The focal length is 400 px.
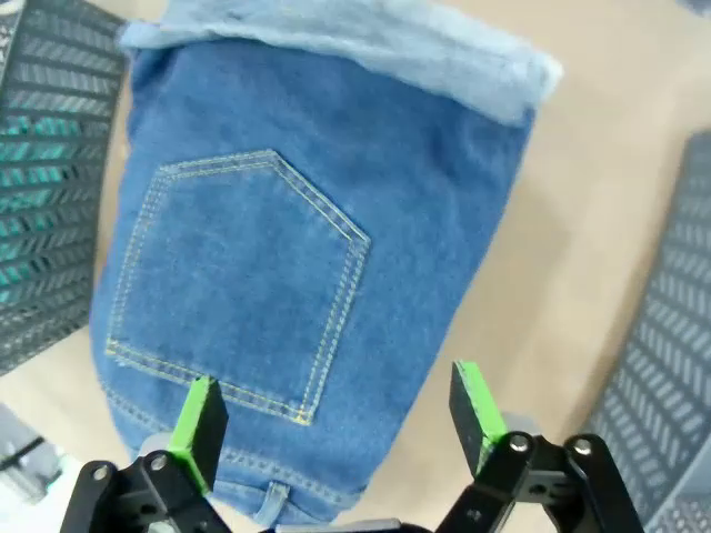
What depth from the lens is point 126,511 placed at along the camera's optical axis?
8.1 centimetres

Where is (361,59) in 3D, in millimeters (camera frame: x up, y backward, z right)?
(86, -145, 2)

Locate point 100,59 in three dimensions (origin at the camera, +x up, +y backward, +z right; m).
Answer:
(0.166, -0.233, -0.195)

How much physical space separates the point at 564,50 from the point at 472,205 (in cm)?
13.4

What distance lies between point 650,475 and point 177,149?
29.9 cm

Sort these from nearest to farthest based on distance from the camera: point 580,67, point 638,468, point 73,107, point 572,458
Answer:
1. point 572,458
2. point 638,468
3. point 580,67
4. point 73,107

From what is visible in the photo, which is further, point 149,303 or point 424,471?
point 424,471

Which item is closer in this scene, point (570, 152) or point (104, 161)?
point (570, 152)

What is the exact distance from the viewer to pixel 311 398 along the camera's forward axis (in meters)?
0.21

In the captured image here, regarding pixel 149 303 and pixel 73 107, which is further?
pixel 73 107

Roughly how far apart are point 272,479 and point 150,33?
0.26m

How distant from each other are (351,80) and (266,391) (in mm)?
167

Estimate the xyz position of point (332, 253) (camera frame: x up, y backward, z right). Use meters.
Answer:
(0.012, -0.208, -0.012)

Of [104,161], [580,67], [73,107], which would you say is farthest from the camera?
[104,161]

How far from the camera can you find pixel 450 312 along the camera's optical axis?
20.1 cm

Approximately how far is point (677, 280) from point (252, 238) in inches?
9.58

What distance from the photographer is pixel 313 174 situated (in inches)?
7.93

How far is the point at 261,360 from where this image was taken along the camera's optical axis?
0.21 m

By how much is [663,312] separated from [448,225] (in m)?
0.14

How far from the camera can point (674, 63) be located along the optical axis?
18.3 centimetres

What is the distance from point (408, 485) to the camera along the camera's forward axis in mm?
290

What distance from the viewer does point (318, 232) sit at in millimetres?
208

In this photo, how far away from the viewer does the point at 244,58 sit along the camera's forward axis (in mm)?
163
